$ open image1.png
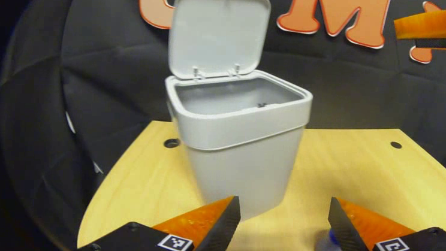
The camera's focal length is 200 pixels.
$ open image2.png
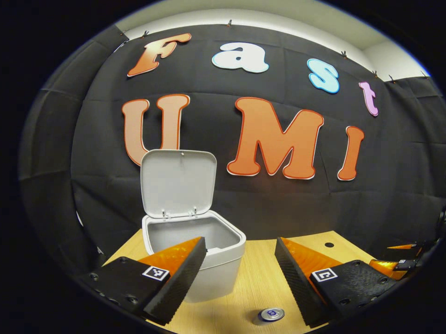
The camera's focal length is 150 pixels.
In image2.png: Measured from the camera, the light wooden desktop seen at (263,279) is 0.37 meters away.
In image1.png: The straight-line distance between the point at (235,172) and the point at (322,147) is 0.44 meters.
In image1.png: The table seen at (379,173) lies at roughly 0.42 meters from the camera.
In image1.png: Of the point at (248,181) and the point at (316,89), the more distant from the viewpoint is the point at (316,89).
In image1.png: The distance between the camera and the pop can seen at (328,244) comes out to 0.22 meters.
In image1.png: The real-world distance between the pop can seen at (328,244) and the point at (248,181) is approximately 0.19 meters.
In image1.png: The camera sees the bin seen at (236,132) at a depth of 0.23 meters.
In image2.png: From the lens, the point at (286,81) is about 0.46 meters away.
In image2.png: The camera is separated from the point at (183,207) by 0.39 meters.
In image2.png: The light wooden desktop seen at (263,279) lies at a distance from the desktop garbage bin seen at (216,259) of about 0.33 meters.
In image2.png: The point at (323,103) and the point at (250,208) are 0.61 meters apart.
